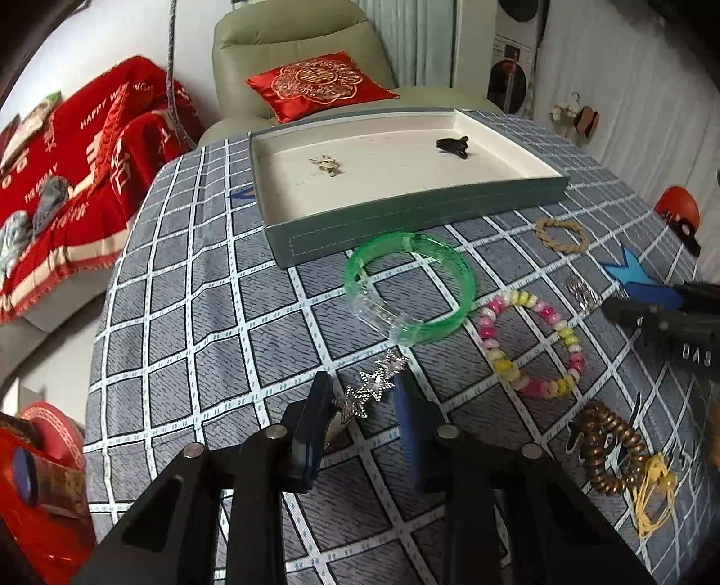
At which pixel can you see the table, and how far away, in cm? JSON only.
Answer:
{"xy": [180, 315], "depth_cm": 15.8}

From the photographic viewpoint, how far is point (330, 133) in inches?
11.57

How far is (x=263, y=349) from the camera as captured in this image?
143mm

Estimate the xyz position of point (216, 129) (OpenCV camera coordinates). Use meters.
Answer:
(-0.408, -0.497, 0.575)

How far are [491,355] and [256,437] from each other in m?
0.116

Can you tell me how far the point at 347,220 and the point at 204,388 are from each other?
0.128 metres

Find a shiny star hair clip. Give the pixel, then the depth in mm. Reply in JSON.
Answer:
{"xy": [371, 389], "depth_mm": 128}

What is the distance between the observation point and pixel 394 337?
0.461ft

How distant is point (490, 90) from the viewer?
1.287 m

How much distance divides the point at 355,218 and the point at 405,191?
8.3cm

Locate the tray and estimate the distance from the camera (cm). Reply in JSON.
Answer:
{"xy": [404, 216], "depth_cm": 17.5}

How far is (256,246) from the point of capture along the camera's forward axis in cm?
19.1

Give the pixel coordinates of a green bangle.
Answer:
(407,285)

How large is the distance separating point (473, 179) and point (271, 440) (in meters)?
0.271

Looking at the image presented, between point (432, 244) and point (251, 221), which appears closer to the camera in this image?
point (432, 244)

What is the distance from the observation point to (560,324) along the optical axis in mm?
140

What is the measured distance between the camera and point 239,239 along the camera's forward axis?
19.7 cm

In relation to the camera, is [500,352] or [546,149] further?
[546,149]

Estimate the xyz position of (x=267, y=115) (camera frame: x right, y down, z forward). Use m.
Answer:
(-0.358, -0.722, 0.815)

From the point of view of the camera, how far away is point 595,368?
12.6 centimetres
